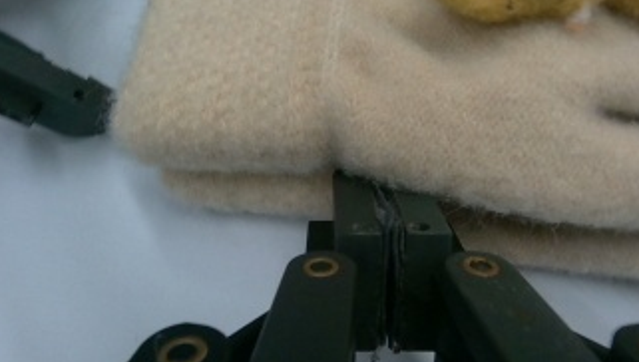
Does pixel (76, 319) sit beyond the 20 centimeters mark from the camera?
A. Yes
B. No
B
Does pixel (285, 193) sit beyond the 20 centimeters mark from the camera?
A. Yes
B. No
B
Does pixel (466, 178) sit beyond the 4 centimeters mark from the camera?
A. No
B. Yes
B
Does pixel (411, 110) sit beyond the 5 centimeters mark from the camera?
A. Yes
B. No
A
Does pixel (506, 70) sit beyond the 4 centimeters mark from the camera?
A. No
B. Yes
B
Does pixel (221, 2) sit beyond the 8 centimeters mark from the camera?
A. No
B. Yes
B
